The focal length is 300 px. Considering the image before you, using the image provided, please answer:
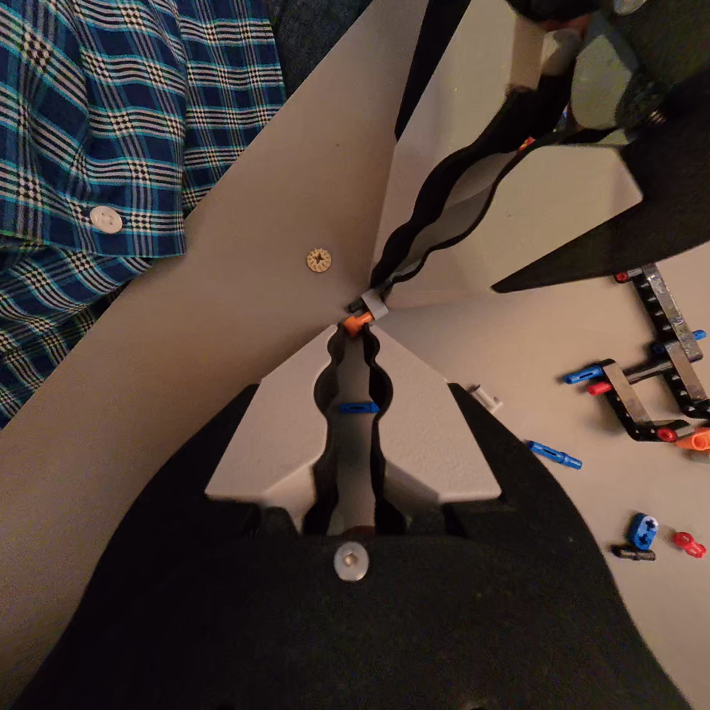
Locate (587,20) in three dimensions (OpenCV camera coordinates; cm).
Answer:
(5.8, -8.3, 7.4)

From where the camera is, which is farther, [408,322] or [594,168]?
[408,322]

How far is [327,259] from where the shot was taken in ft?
0.523

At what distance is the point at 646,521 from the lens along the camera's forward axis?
13.8 cm

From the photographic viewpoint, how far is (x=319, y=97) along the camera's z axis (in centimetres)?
17.7

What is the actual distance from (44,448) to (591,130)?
0.253 m

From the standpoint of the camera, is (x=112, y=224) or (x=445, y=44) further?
(x=112, y=224)

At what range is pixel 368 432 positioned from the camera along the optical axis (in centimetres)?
14.9

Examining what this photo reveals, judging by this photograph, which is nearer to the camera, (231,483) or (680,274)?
(231,483)

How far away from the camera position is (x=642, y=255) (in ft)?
0.224

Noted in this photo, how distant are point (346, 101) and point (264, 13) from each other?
72mm

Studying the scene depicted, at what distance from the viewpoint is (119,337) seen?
6.16 inches

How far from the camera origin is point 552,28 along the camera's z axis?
2.94 inches

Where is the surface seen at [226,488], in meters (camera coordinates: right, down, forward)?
(-0.028, 0.029, 0.064)

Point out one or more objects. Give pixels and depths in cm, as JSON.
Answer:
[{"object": "orange connector", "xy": [355, 322], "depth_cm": 15.1}]

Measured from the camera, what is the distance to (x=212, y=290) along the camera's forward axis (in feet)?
0.526

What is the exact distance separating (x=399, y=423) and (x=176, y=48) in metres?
0.207

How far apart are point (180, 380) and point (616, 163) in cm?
18.0
